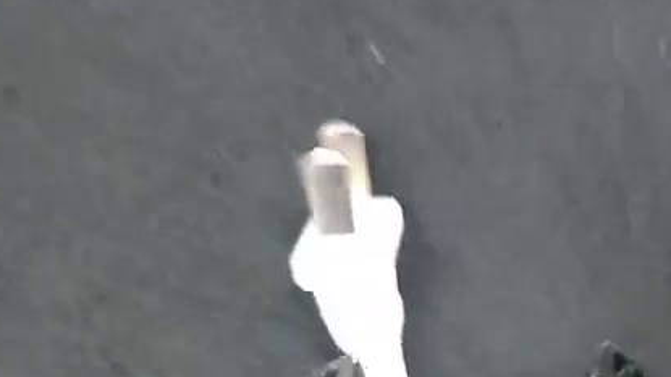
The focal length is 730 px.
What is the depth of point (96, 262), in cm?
12.0
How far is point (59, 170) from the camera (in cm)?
11.5
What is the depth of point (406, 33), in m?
0.118
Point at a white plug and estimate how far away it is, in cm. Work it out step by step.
Location: (348, 246)
Endpoints: (293, 275), (395, 272)
Apparent size = sqrt((395 - 293)^2 + (275 - 272)^2) = 102 px
Real size ≈ 1.7 cm
Depth = focal length * real size / apparent size = 730 * 1.7 / 102 = 12.2 cm
